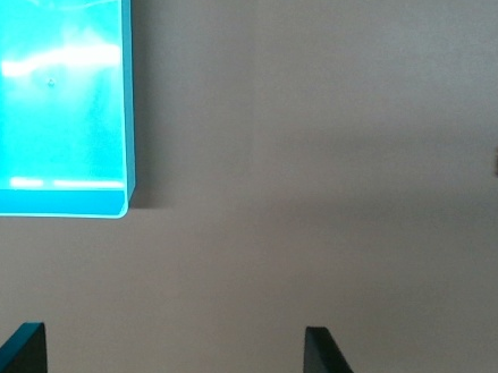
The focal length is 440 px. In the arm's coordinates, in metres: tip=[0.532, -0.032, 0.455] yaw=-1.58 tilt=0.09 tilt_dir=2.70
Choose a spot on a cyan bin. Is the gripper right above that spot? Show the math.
Cyan bin: at (126, 78)
Going straight down, the gripper lands at: (208, 173)
Error right in the image ≈ -0.097 m
Error up in the image ≈ 0.126 m
Image right, in the arm's axes = (cos(yaw), sin(yaw)) = (cos(-1.58), sin(-1.58)) = (-0.009, -1.000)
Image up, in the arm's axes = (-sin(yaw), cos(yaw)) = (1.000, -0.009)
Move = error right × image right + error up × image up = -0.097 × (-0.009, -1.000) + 0.126 × (1.000, -0.009) = (0.127, 0.096) m
Target = tip + move = (0.532, -0.032) + (0.127, 0.096) = (0.659, 0.064) m
Distance to move = √(0.127² + 0.096²) = 0.159 m
Lined up (within 0.02 m)? 0.159 ≥ 0.02, so no
